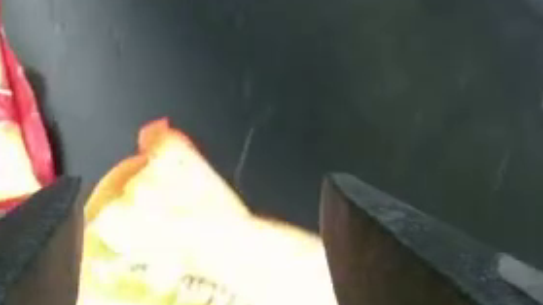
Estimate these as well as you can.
- Relative to the camera, is point (131, 2) nearer than point (466, 278)? (yes/no)
= no
- What's the straight distance from point (131, 2) over to point (466, 278), in cm? Just the number.
= 28.7
- Please report how much more distance separates the camera from point (505, 82) than from point (45, 243). Report lengths in cm. Just the number.
= 23.0
- Of point (36, 47) and point (156, 208), which has the smaller depth?
= point (156, 208)
- Tell me how far into the scene point (106, 169) sits, measured from the camera. Report lengths in cm. Just the number.
= 28.8
- How far is point (106, 169) to point (505, 82), in cm? Just the number.
= 18.6
- How far from point (36, 47) is point (156, 208), in cm? Just the number.
= 13.4
